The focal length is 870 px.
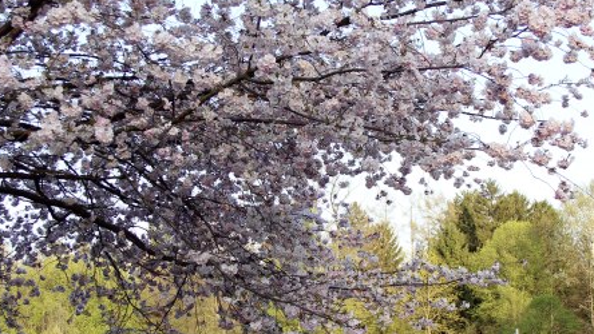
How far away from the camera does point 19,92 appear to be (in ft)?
16.5

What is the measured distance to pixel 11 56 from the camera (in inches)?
229

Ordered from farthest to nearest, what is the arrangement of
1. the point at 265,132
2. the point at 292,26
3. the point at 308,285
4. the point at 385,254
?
the point at 385,254 → the point at 308,285 → the point at 265,132 → the point at 292,26

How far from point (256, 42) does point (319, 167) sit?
2.10 m

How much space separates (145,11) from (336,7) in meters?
1.50

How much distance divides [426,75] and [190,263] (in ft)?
7.85

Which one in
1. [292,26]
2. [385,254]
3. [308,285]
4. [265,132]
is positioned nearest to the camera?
[292,26]

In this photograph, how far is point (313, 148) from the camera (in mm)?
6346

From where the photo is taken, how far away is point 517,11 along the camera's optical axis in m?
5.13

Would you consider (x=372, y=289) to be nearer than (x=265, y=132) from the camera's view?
No

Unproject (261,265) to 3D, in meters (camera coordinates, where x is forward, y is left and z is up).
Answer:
(7.21, 0.29, -0.82)

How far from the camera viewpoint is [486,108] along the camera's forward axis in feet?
19.1

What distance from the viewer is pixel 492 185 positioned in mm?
53772

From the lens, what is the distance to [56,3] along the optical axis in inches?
228

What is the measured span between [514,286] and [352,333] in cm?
4034

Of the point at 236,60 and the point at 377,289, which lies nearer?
the point at 236,60

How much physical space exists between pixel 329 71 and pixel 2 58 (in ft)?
6.47

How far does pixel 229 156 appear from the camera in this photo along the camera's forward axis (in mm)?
6390

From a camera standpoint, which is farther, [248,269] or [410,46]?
[248,269]

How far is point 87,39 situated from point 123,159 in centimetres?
87

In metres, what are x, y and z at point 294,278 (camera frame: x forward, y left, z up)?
(7.12, 0.02, -0.92)

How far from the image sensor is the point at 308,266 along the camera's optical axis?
7580mm

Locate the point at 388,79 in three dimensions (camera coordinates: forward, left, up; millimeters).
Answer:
(5575, -591, 564)
